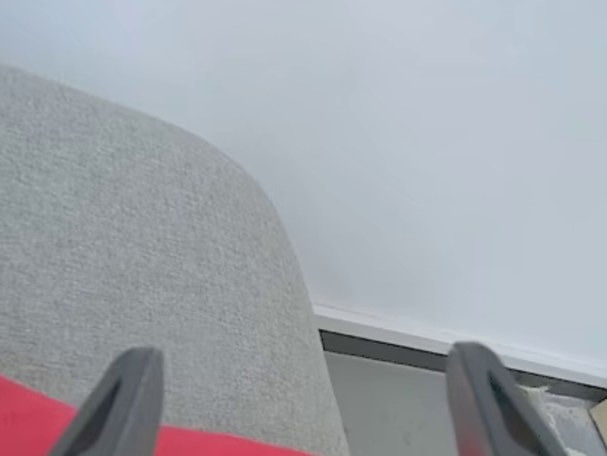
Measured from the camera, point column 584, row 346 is 37 inches away.
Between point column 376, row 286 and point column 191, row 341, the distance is 20 inches.
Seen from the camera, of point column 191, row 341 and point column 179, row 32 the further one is point column 179, row 32.
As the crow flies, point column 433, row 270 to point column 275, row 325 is 18 inches.
